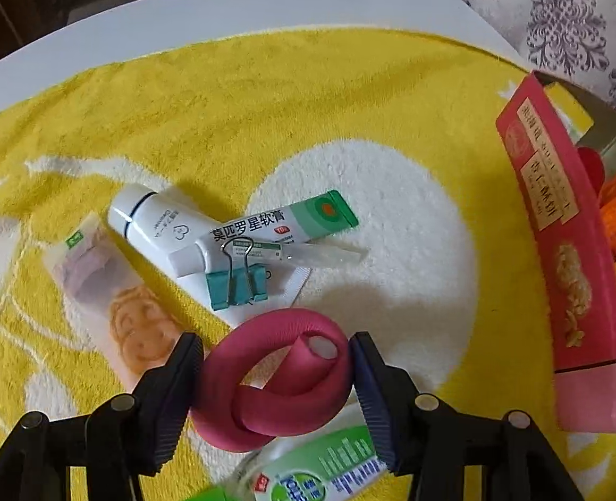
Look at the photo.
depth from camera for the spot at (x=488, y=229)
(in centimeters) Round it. 18 centimeters.
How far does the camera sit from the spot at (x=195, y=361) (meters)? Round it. Depth: 0.10 meters.
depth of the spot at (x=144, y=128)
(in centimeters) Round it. Estimated at 19 centimeters.
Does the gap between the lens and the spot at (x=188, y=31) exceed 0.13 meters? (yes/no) Yes.
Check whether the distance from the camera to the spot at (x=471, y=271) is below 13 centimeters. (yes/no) No.
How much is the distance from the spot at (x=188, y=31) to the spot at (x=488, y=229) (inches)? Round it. They're about 12 inches apart.
